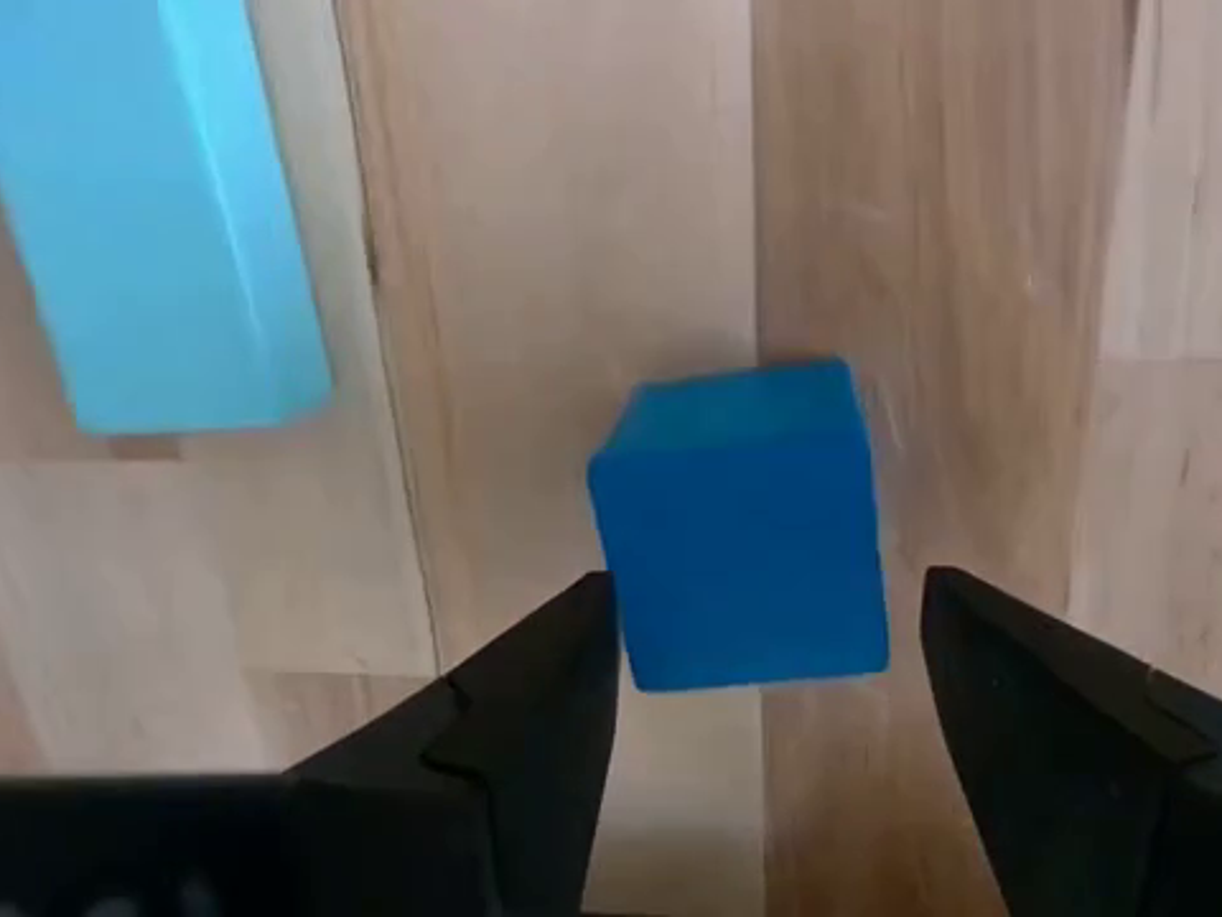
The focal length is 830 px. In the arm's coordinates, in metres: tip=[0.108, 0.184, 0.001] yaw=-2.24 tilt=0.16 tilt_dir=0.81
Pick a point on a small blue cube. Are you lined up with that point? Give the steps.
Small blue cube: at (729, 482)
Where the gripper would land: (782, 601)
Error right in the picture ≈ -0.005 m
Error up in the picture ≈ 0.021 m
Picture right, in the arm's axes = (cos(yaw), sin(yaw)) = (cos(-2.24), sin(-2.24)) = (-0.620, -0.784)
Picture up, in the arm's axes = (-sin(yaw), cos(yaw)) = (0.784, -0.620)
Move = error right · picture right + error up · picture up = -0.005 · (-0.620, -0.784) + 0.021 · (0.784, -0.620) = (0.020, -0.009) m
New position = tip + move = (0.108, 0.184) + (0.020, -0.009) = (0.128, 0.175) m
Distance to move = √(0.020² + (-0.009)²) = 0.022 m
Lined up (within 0.02 m)? 0.022 ≥ 0.02, so no
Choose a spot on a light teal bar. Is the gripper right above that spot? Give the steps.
Light teal bar: at (113, 85)
Where the gripper would land: (782, 601)
Error right in the picture ≈ -0.079 m
Error up in the picture ≈ 0.063 m
Picture right, in the arm's axes = (cos(yaw), sin(yaw)) = (cos(-2.24), sin(-2.24)) = (-0.620, -0.784)
Picture up, in the arm's axes = (-sin(yaw), cos(yaw)) = (0.784, -0.620)
Move = error right · picture right + error up · picture up = -0.079 · (-0.620, -0.784) + 0.063 · (0.784, -0.620) = (0.098, 0.023) m
New position = tip + move = (0.108, 0.184) + (0.098, 0.023) = (0.206, 0.207) m
Distance to move = √(0.098² + 0.023²) = 0.101 m
Lined up (within 0.02 m)? 0.101 ≥ 0.02, so no
